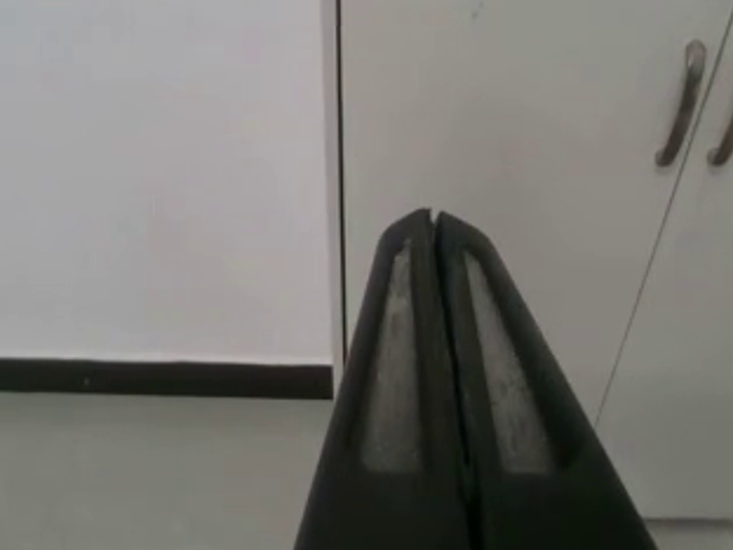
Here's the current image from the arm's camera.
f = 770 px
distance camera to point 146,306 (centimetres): 113.1
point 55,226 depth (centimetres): 103.2
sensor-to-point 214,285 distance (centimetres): 110.0
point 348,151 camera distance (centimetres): 58.2
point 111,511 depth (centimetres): 110.9
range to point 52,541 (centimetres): 107.3
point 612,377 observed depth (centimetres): 77.6
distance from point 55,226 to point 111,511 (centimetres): 41.8
